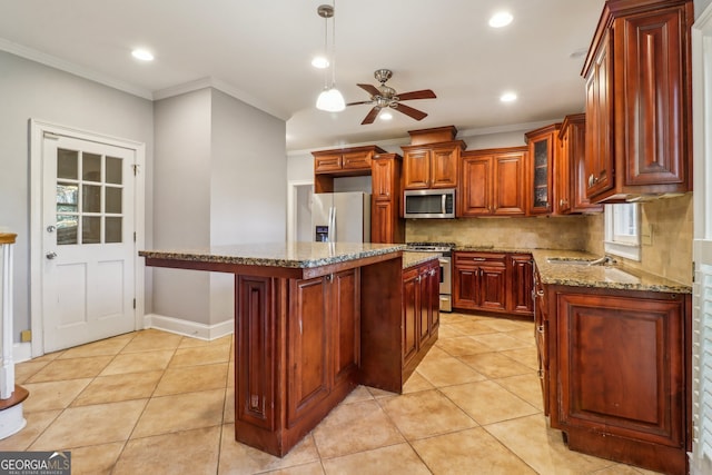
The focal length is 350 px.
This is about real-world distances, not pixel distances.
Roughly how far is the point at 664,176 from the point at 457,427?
63.6 inches

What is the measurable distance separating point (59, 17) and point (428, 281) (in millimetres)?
3421

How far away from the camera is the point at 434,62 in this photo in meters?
3.08

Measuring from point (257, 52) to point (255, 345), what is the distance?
2.43m

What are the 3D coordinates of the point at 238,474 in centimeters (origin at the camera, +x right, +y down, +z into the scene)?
(-53, 106, 155)

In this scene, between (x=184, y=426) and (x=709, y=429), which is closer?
(x=709, y=429)

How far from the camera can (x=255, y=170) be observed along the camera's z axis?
13.1 feet

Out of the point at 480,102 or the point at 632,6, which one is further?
the point at 480,102

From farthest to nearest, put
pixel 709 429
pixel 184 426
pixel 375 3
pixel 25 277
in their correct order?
1. pixel 25 277
2. pixel 375 3
3. pixel 184 426
4. pixel 709 429

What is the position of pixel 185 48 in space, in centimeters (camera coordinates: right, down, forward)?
(-141, -157, 287)

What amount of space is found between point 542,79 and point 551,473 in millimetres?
3327

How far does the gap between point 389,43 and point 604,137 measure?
174 cm

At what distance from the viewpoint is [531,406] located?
2.17 meters

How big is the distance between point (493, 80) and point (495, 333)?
261cm

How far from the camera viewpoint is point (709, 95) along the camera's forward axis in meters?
1.42

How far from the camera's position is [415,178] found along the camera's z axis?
4941 mm

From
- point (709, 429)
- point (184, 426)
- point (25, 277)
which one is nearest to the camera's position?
point (709, 429)

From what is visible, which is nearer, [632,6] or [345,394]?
[632,6]

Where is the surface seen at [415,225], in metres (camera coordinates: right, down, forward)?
(0.93, -0.19, 5.39)

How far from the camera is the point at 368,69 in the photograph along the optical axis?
319 cm

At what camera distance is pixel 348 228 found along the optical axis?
5.00m

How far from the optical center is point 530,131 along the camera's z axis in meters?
4.52

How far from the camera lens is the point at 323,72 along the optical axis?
328cm
